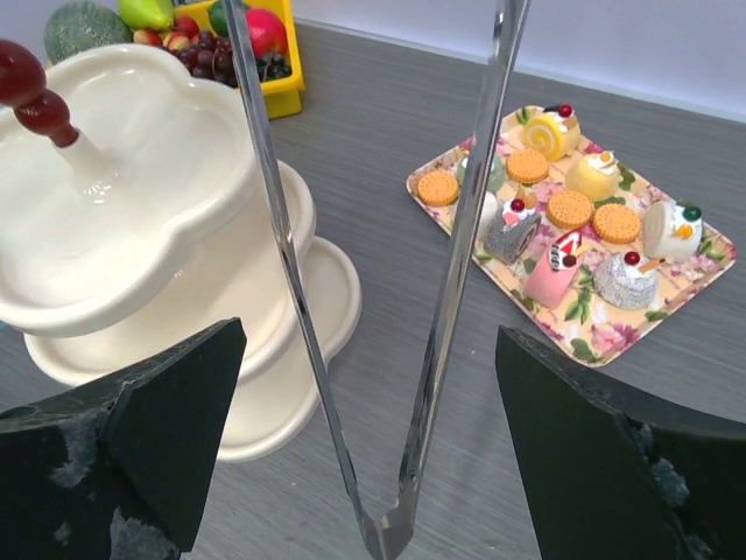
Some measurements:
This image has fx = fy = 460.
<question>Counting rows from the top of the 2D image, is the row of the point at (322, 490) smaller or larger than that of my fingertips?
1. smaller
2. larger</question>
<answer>2</answer>
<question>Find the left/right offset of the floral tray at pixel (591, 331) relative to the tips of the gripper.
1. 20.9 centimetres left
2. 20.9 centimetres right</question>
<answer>2</answer>
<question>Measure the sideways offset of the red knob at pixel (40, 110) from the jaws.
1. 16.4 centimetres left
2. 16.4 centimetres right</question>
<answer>1</answer>
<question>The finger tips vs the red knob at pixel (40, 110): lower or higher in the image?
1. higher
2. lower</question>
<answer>2</answer>
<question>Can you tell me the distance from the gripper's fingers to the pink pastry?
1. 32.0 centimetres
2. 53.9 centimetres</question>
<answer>1</answer>
